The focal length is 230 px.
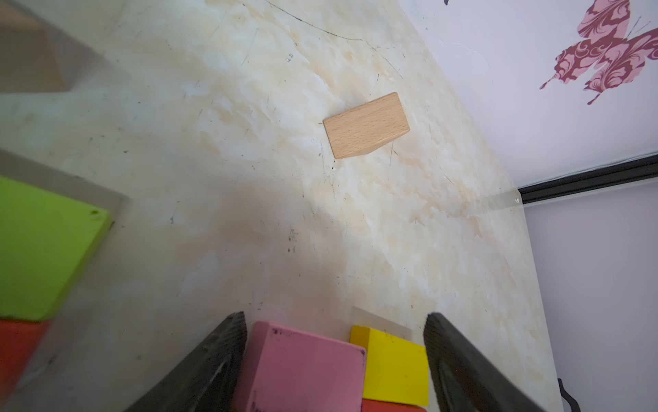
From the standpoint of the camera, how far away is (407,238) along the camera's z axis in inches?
7.79

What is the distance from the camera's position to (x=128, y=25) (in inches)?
3.85

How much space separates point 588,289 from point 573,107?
0.333 metres

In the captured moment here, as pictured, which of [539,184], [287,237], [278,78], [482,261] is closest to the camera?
[287,237]

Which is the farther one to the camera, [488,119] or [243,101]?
[488,119]

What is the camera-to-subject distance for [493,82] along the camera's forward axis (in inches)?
16.64

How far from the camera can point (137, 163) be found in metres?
0.089

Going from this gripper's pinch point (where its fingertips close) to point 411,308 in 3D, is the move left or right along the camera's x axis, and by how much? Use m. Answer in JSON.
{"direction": "right", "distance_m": 0.063}

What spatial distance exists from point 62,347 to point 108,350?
11 millimetres

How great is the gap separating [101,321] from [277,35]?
16.3cm

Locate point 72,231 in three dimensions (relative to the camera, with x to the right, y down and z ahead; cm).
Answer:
(-7.3, 0.9, 6.4)

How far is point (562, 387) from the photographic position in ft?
1.412

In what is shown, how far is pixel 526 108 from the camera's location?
0.444 m

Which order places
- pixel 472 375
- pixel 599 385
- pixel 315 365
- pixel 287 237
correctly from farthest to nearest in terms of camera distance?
pixel 599 385 → pixel 287 237 → pixel 315 365 → pixel 472 375

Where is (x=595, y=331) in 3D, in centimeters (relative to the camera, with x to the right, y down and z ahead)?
(49.4, 23.4, 42.8)

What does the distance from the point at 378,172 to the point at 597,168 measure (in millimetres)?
624

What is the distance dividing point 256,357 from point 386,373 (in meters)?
0.081

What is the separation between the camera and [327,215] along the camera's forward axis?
5.73 inches

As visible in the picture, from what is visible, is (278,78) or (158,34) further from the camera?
(278,78)

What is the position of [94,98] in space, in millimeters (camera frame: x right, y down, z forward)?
(-88, -35, 85)

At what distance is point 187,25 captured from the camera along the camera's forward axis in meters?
0.115

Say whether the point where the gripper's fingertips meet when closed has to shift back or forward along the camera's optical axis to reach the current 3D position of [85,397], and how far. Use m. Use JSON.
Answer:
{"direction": "back", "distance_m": 0.027}

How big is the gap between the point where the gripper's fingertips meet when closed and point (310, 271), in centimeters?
3.7

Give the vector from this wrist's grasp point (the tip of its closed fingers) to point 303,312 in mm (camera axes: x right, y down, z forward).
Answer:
(-14, 5, 24)

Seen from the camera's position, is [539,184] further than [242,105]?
Yes

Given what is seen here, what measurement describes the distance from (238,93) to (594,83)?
1.913ft

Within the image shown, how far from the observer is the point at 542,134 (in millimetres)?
476
